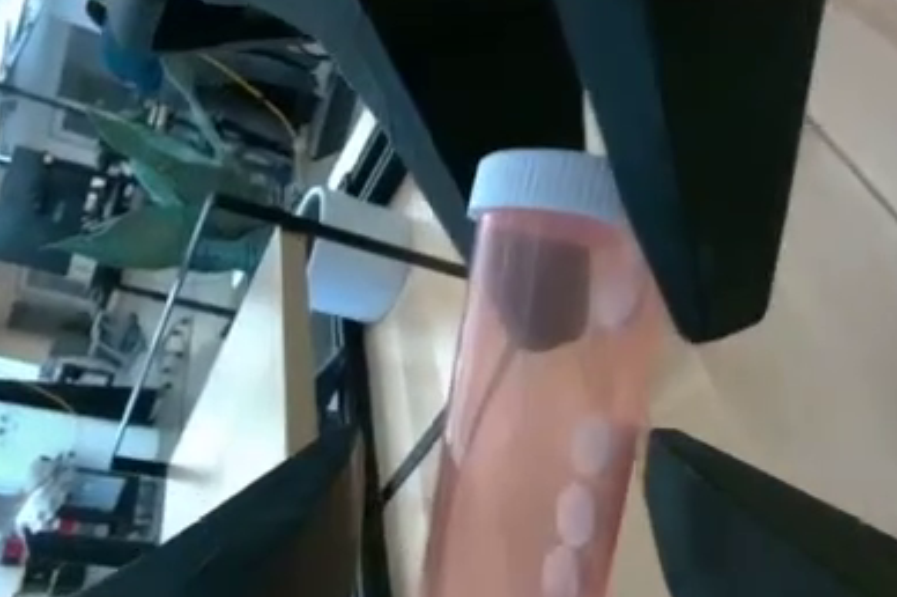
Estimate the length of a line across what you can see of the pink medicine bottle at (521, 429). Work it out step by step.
True size ~ 2.2 cm
Edge pixels: (448, 420), (636, 444)
Size in the image = sqrt((636 - 448)**2 + (444 - 420)**2) = 190 px
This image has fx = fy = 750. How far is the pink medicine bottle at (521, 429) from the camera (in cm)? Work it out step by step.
Depth = focal length * true size / size in the image = 750 * 2.2 / 190 = 8.7 cm
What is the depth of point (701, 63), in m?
0.070
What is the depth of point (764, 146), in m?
0.077
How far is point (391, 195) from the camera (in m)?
0.635
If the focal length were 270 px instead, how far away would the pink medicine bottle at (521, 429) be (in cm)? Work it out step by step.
Depth = focal length * true size / size in the image = 270 * 2.2 / 190 = 3.1 cm
